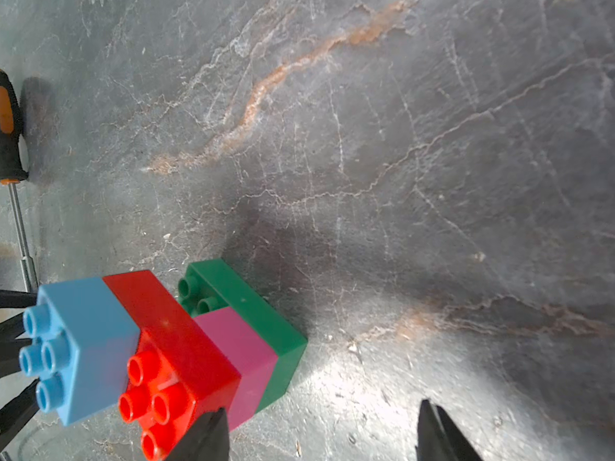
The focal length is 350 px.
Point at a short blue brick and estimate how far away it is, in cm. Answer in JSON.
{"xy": [81, 327], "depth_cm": 11.0}
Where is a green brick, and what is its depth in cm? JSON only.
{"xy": [210, 288], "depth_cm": 15.7}
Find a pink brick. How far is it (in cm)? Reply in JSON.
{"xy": [238, 341], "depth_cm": 13.3}
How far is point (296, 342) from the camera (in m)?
0.148
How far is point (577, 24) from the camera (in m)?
0.093
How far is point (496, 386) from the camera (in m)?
0.110
